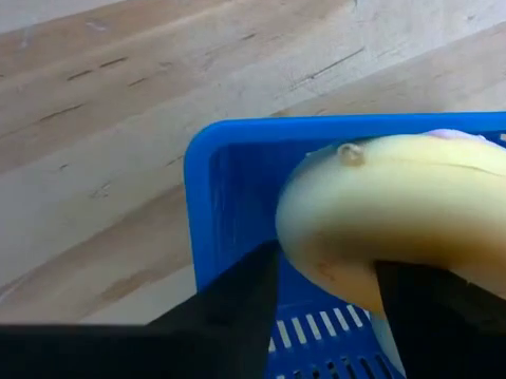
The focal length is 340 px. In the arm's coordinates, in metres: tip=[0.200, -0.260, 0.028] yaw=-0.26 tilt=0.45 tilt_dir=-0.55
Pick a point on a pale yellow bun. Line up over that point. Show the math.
Pale yellow bun: at (439, 203)
Going straight down, the gripper lands at: (330, 251)
Gap right in the image ≈ 0.007 m
Gap up in the image ≈ 0.032 m
Image right, in the arm's axes = (cos(yaw), sin(yaw)) = (cos(-0.26), sin(-0.26)) = (0.966, -0.257)
Image up, in the arm's axes = (-sin(yaw), cos(yaw)) = (0.257, 0.966)
Move = gap right × image right + gap up × image up = 0.007 × (0.966, -0.257) + 0.032 × (0.257, 0.966) = (0.015, 0.029) m
Target = tip + move = (0.200, -0.260) + (0.015, 0.029) = (0.215, -0.231) m
Distance to move = √(0.015² + 0.029²) = 0.033 m
Lined up already (within 0.02 m)? 0.033 ≥ 0.02, so no
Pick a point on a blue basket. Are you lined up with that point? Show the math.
Blue basket: at (245, 153)
Going straight down, the gripper lands at: (330, 251)
Gap right in the image ≈ -0.016 m
Gap up in the image ≈ 0.025 m
Image right, in the arm's axes = (cos(yaw), sin(yaw)) = (cos(-0.26), sin(-0.26)) = (0.966, -0.257)
Image up, in the arm's axes = (-sin(yaw), cos(yaw)) = (0.257, 0.966)
Move = gap right × image right + gap up × image up = -0.016 × (0.966, -0.257) + 0.025 × (0.257, 0.966) = (-0.009, 0.028) m
Target = tip + move = (0.200, -0.260) + (-0.009, 0.028) = (0.191, -0.232) m
Distance to move = √((-0.009)² + 0.028²) = 0.029 m
Lined up (within 0.02 m)? 0.029 ≥ 0.02, so no
